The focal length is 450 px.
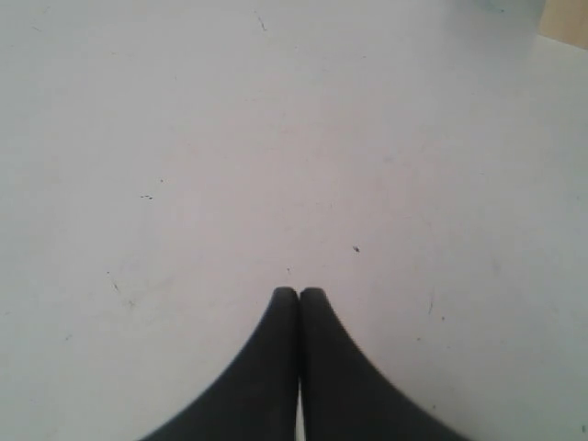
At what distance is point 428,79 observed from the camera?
15.12 inches

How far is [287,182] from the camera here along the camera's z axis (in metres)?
0.323

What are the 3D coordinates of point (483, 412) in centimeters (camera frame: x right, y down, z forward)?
(8.7, 9.6, 20.7)

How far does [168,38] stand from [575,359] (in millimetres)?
441

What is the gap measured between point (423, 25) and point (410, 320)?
0.312 m

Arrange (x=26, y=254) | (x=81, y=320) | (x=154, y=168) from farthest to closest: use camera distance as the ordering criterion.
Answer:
(x=154, y=168) > (x=26, y=254) > (x=81, y=320)

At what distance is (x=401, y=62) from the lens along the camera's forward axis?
0.404 m

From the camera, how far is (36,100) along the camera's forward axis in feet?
1.392

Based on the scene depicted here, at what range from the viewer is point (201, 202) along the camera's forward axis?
319 millimetres

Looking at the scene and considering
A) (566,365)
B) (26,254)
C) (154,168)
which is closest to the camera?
(566,365)

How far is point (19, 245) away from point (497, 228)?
311 millimetres

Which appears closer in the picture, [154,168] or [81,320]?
[81,320]

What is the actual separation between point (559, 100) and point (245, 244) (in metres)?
0.258

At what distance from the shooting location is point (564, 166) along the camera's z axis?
0.300 meters

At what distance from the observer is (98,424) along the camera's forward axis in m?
0.228

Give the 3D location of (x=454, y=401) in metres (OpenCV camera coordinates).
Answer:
(0.075, 0.093, 0.212)

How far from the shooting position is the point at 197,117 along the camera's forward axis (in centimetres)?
38.6

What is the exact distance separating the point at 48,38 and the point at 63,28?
2.0 cm

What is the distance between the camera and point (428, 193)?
0.299 meters

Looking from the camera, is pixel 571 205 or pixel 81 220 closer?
pixel 571 205

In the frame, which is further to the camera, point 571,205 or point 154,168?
point 154,168

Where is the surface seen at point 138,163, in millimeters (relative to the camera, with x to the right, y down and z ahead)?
(-120, -28, 354)

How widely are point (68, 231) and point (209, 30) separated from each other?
0.264 meters
